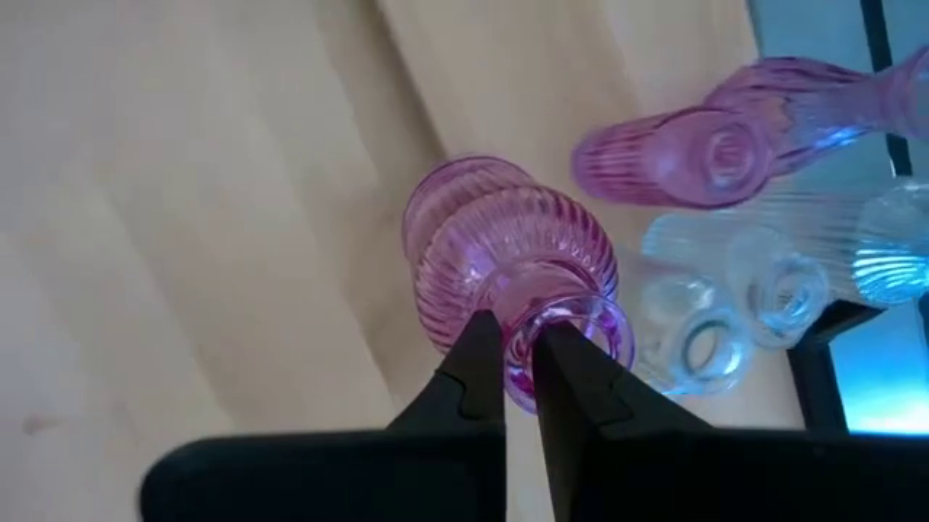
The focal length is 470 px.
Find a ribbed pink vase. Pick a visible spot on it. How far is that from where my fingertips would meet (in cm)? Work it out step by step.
Where the fingertips would meet: at (509, 342), depth ≈ 10.9 cm
Ribbed pink vase: at (685, 158), depth ≈ 19.8 cm
Forward = object depth - fingertip depth = 19.8 - 10.9 = 8.9 cm
Right of the fingertips ≈ 8.3 cm
Down from the fingertips ≈ -6.2 cm
Total distance = √(forward² + right² + down²) = √(8.9² + 8.3² + (-6.2)²) = 13.7 cm
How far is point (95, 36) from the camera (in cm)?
24.0
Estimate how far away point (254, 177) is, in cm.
26.6
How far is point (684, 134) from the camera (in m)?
0.20
